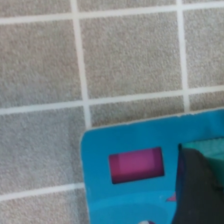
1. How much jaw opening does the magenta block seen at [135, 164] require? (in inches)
around 0.6 inches
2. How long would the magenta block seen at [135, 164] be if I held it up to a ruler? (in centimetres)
around 2.5 centimetres
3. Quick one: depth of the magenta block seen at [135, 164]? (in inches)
around 5.7 inches
